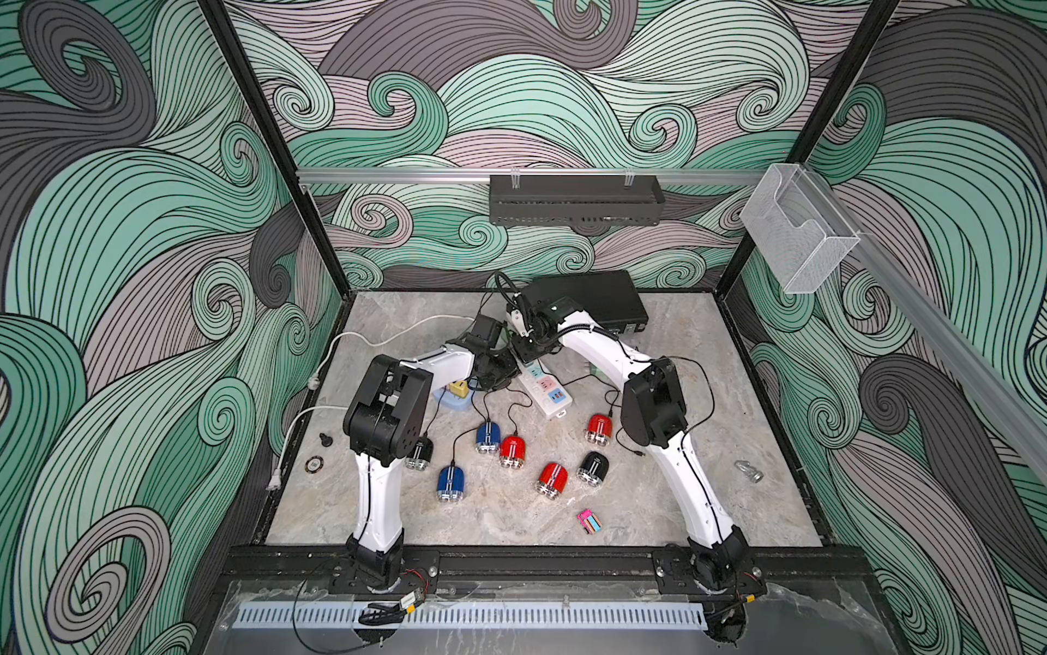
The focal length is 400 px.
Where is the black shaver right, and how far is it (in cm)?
(594, 467), 85.2 cm
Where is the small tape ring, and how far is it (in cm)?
(314, 464), 88.6 cm
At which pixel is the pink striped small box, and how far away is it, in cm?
(591, 524), 77.7 cm
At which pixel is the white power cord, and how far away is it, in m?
(312, 382), 1.060 m
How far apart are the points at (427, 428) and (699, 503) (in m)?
0.581
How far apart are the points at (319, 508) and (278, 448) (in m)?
0.206
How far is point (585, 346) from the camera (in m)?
0.699
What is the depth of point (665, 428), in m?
0.634
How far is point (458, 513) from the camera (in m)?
0.821
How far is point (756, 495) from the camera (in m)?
0.845
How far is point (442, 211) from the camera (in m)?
1.078
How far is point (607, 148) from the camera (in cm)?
93.8
